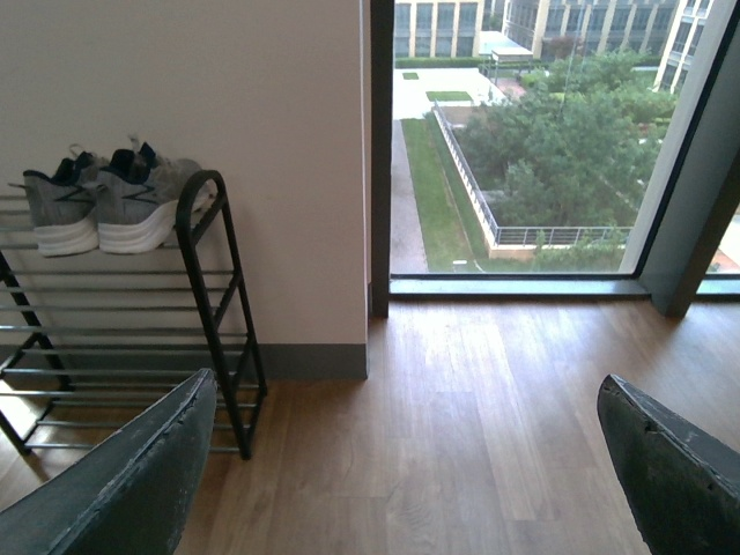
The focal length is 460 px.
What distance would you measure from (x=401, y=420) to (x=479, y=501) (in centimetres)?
23.5

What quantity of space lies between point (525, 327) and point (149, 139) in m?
1.03

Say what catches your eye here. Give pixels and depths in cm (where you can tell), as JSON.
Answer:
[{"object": "dark frame post", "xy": [379, 161], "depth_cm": 107.2}, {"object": "floor-to-ceiling window", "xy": [520, 138]}, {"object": "rack", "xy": [226, 301], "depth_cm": 81.8}]

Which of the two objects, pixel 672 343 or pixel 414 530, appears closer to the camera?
pixel 414 530

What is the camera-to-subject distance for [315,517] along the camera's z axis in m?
0.84

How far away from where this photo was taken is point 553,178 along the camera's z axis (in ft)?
3.93

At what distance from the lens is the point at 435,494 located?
34.52 inches

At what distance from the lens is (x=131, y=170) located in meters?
0.64

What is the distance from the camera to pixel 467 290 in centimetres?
136.6

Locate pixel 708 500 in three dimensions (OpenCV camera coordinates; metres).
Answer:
(0.052, 0.033, 0.070)

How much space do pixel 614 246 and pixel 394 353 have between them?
0.70m

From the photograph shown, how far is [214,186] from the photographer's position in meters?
0.76

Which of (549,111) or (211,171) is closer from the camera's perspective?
(211,171)

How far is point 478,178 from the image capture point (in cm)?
120.2

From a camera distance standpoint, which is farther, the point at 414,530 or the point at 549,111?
the point at 549,111

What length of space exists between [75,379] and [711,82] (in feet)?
5.33

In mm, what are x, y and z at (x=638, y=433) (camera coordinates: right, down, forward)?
(50, 28, 85)

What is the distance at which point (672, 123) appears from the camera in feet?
3.68
